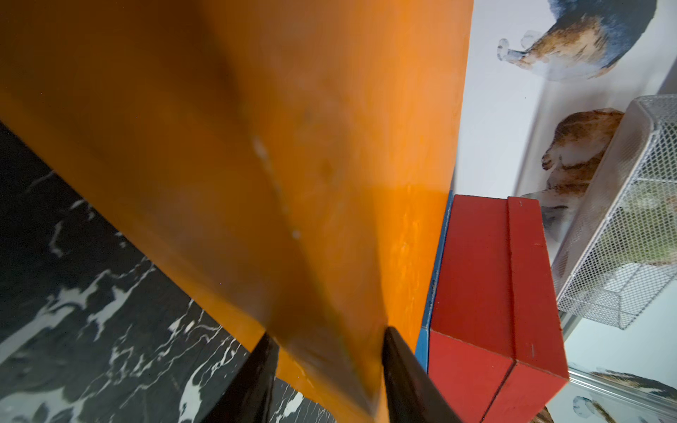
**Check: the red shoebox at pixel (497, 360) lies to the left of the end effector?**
No

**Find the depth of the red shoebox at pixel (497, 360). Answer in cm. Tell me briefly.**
24.6 cm from the camera.

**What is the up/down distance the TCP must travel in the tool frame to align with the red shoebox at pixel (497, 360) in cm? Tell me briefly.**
Target offset 15.7 cm down.

